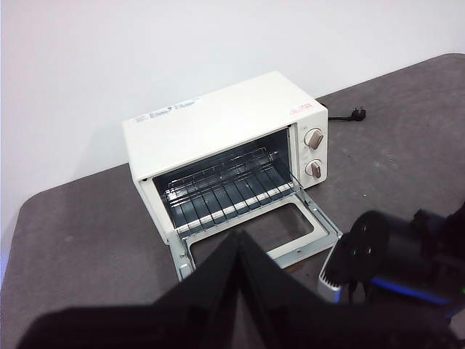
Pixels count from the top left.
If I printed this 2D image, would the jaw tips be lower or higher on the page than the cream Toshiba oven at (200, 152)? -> lower
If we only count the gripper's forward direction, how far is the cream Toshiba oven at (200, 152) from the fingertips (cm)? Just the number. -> 42.9
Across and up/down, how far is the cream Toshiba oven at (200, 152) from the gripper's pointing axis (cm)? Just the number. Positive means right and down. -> (-6.5, 8.8)
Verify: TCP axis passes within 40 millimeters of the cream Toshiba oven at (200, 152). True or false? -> false
